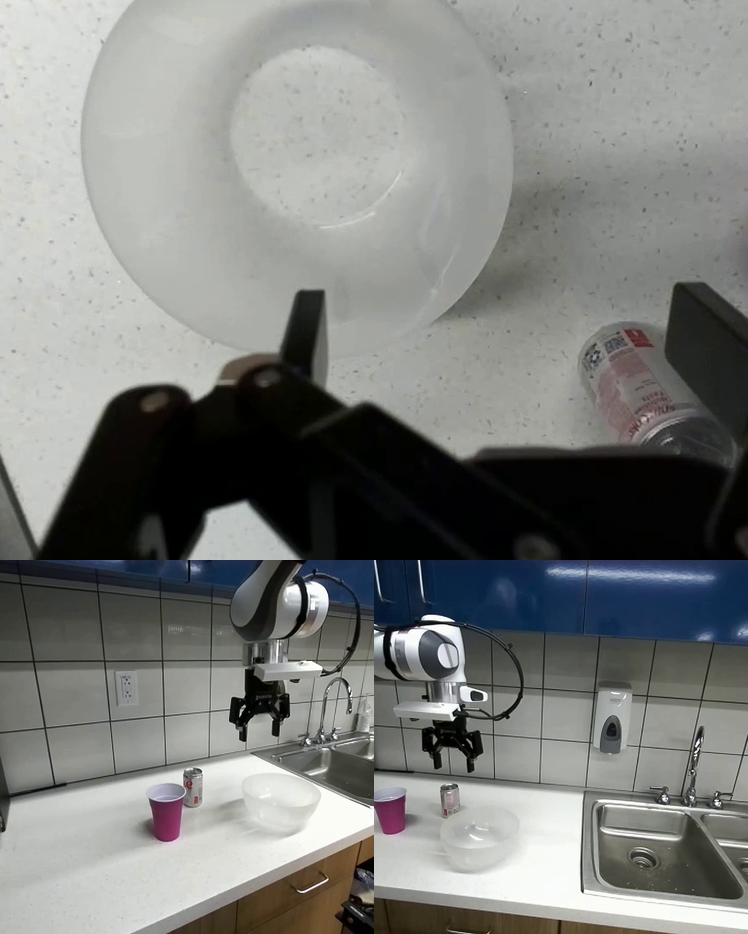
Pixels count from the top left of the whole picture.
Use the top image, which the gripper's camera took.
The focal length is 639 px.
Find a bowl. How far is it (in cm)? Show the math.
Position in the image: (164, 151)
Opposite edges: (80, 130), (512, 157)
Size in the image = sqrt((512 - 80)**2 + (157 - 130)**2) = 433 px
Actual size ~ 19.4 cm
Depth = focal length * actual size / size in the image = 639 * 19.4 / 433 = 28.6 cm
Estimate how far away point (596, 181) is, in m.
0.38
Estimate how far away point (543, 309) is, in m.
0.41
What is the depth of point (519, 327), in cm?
41.1
